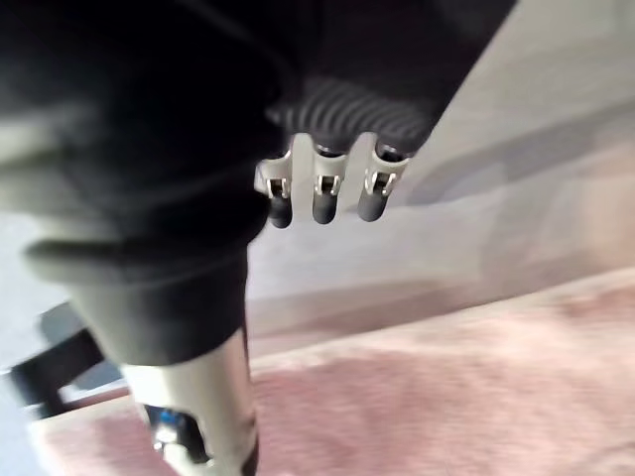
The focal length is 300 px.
Operator: Looking at this photo, what's the depth of the surface at x=303, y=114, in inches? Reply in plain English.
Robot: 2.7 inches.
Operator: Need the closer of the surface at x=66, y=266 and the surface at x=403, y=141 to the camera. Reply in plain English.
Robot: Closer: the surface at x=66, y=266
Operator: How far does the camera sit from the surface at x=115, y=115, in inches? Reply in plain English.
Robot: Looks like 1.6 inches.
Operator: Please tell me the depth of the surface at x=243, y=460 as seen from the camera. (Unit: inches) Reply in plain English.
Robot: Depth: 3.6 inches.
